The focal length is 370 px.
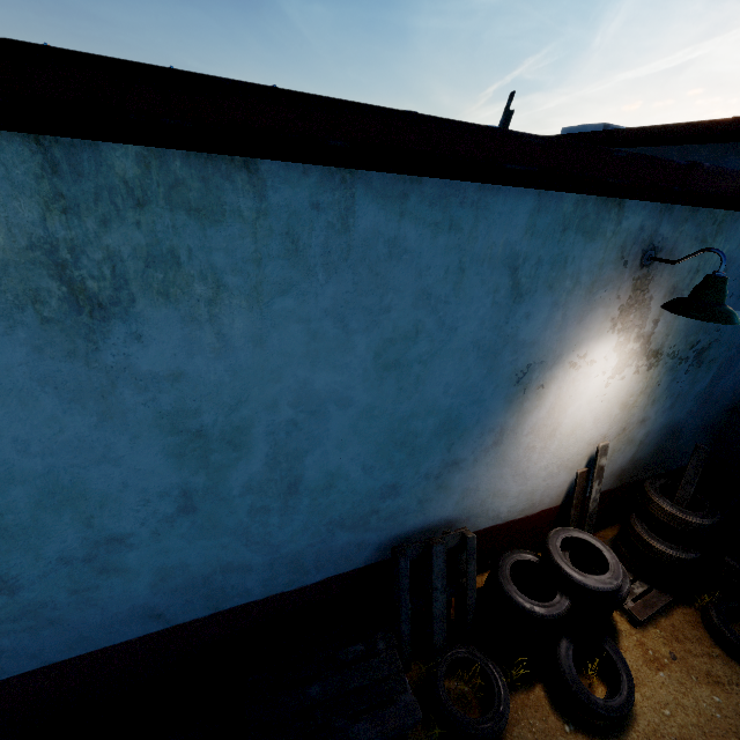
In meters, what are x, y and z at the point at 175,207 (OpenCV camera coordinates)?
(-0.87, -0.72, 1.65)

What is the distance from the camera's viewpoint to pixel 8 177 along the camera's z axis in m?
1.41

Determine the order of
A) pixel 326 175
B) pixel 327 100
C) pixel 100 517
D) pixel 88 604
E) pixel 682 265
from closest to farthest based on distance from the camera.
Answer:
pixel 327 100 < pixel 326 175 < pixel 100 517 < pixel 88 604 < pixel 682 265

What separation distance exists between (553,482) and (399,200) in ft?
11.2

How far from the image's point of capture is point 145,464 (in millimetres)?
2135

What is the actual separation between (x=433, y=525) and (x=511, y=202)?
110 inches

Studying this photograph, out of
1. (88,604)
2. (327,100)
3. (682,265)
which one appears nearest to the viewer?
(327,100)

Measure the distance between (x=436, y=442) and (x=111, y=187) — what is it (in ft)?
8.37

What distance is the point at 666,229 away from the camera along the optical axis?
2.89 metres

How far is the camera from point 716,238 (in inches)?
125

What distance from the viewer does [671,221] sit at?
2869 millimetres

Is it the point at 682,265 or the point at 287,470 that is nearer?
the point at 287,470

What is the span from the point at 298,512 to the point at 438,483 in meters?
1.23

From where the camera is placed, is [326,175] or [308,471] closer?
[326,175]

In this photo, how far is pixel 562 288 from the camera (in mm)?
2754

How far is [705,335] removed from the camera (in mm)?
3814

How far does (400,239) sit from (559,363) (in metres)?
1.88

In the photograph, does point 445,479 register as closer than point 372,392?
No

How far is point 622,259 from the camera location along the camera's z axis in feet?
9.37

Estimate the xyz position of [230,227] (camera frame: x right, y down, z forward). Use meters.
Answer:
(-0.66, -0.68, 1.76)

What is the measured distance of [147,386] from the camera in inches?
76.6

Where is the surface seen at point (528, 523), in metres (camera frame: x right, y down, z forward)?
(1.80, 1.73, 4.18)

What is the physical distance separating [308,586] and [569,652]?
2431 mm
